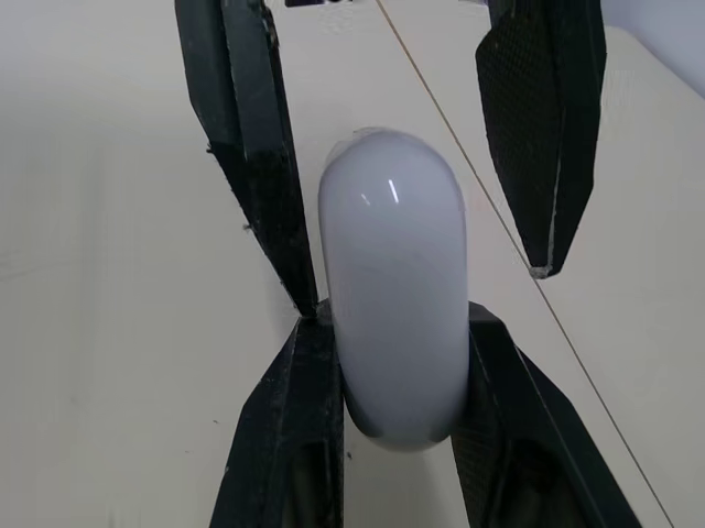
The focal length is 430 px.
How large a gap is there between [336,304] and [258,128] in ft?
0.103

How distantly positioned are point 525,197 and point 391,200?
0.118ft

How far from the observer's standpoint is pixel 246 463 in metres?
0.059

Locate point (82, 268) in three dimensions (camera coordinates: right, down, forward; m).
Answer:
(-0.129, 0.001, 0.201)

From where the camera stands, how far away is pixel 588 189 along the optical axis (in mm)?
79

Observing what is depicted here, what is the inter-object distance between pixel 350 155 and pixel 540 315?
0.221 m

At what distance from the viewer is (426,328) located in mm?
65

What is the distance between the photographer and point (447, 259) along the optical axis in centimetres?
6.5

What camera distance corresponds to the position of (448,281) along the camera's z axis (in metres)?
0.065

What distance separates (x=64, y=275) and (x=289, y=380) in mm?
182

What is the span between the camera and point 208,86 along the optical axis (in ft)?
0.217

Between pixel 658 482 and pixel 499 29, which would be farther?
pixel 658 482

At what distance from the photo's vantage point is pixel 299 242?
0.077 meters

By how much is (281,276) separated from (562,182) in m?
0.054

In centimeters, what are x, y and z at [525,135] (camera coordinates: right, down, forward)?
(3.4, -2.5, 8.2)

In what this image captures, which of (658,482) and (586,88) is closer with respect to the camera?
(586,88)

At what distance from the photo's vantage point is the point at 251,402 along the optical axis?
0.065 metres

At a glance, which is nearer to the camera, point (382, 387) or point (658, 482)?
point (382, 387)

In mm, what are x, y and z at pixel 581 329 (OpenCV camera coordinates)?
(137, 37, 250)

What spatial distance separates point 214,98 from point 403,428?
0.198 feet

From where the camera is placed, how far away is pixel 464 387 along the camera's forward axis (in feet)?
0.229
